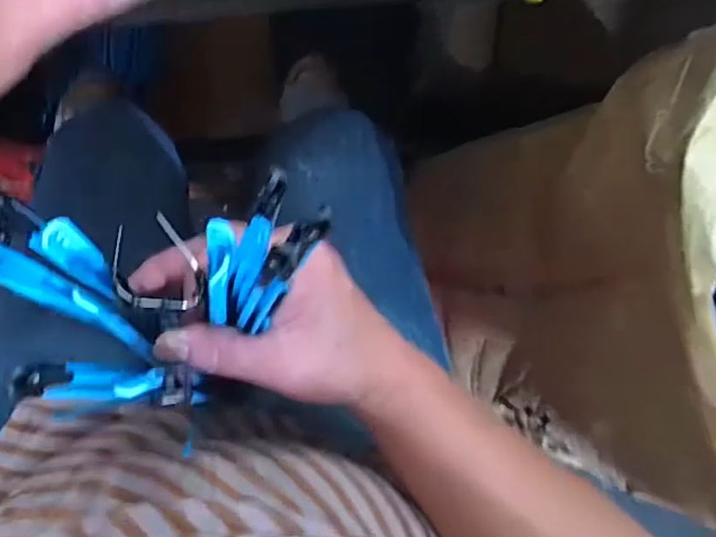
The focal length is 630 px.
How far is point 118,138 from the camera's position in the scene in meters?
0.430

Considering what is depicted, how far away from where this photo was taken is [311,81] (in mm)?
835

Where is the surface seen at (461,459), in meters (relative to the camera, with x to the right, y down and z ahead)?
(0.040, 0.080, 0.302)

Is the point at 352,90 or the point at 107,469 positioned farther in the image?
the point at 352,90

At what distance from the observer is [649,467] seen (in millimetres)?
492

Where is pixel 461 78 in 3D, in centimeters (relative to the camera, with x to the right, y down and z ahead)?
(13.6, -26.5, 88.8)

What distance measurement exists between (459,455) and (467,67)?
68.4 cm

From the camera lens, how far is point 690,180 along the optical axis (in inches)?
13.19

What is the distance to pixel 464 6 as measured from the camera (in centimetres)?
84.2

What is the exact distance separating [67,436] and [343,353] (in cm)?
18.8

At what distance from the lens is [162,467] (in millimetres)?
290

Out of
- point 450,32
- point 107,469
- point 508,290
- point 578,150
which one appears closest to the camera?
point 107,469

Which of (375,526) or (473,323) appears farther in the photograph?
(473,323)

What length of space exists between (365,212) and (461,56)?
533mm

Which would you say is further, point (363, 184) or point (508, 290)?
point (508, 290)

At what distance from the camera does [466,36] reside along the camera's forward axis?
0.860 m

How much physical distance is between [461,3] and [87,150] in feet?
1.962

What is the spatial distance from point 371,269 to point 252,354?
162mm

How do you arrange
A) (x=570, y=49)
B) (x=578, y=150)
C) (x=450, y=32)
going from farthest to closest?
(x=450, y=32)
(x=570, y=49)
(x=578, y=150)

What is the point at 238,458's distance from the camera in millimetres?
298

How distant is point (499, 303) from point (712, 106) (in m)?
0.374

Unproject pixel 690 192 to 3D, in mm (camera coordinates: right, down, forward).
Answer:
(149, -39, 333)

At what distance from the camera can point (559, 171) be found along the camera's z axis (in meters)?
0.549
